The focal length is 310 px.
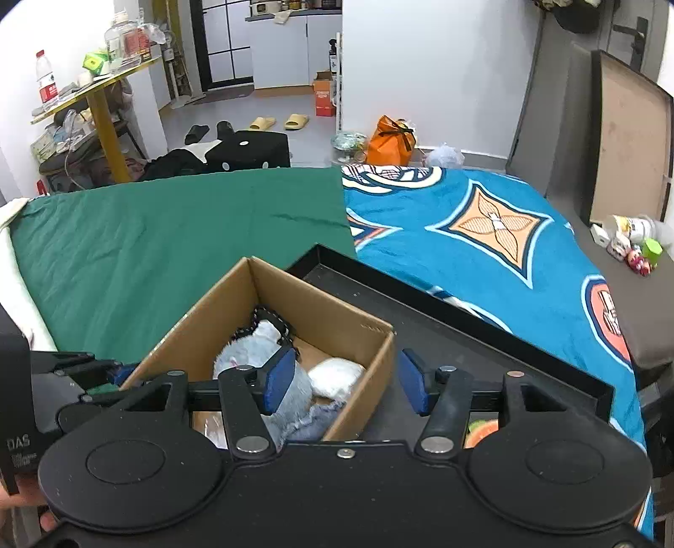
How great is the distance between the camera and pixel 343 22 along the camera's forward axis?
3.256ft

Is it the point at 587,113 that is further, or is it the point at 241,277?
the point at 587,113

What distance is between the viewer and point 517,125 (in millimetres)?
1281

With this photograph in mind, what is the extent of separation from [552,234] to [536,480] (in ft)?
1.677

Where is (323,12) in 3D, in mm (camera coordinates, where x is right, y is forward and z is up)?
(-172, 1723, 1983)

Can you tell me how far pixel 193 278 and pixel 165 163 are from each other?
0.990 meters

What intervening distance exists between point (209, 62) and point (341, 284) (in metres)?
3.197

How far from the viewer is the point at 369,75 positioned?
117.1 centimetres

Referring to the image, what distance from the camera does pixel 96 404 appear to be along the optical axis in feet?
0.432

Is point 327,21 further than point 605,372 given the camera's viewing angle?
Yes

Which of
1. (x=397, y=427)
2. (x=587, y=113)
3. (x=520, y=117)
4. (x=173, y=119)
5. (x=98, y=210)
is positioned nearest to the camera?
(x=397, y=427)

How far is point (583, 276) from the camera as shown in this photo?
0.375 m

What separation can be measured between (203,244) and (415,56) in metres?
1.219

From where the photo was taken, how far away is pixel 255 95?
2271mm

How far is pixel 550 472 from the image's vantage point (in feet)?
0.134

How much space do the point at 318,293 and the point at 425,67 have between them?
1.326 m

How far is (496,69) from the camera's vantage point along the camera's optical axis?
108.2cm

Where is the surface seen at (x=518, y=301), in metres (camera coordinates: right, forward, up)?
(0.221, 0.361, -0.030)

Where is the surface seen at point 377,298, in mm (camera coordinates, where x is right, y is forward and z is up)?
(36, 363, -24)

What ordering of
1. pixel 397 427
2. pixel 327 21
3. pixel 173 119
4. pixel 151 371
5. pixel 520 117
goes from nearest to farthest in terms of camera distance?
pixel 151 371 → pixel 397 427 → pixel 520 117 → pixel 327 21 → pixel 173 119

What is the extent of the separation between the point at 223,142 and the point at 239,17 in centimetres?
205.9

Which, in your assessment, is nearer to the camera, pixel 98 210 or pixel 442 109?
pixel 98 210

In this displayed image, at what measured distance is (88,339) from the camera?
0.321m
